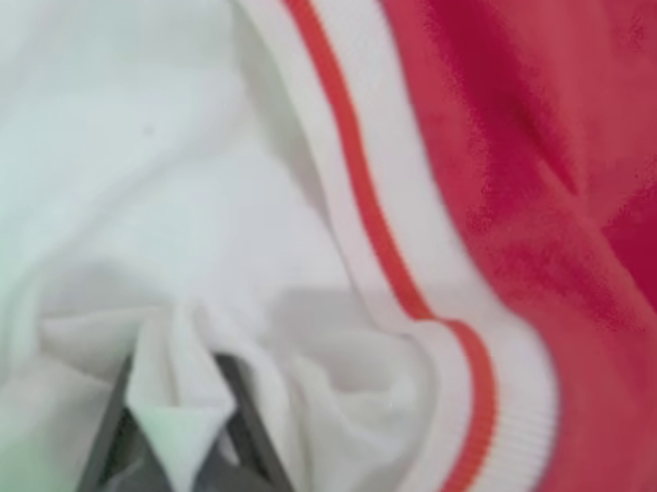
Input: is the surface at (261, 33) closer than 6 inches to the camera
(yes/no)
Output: yes
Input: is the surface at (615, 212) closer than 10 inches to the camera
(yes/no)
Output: yes
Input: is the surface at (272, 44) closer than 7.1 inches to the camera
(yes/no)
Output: yes
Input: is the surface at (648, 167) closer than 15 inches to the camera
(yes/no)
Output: yes
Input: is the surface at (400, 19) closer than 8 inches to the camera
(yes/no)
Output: yes
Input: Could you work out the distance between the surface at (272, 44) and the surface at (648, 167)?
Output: My estimate is 0.099 meters.
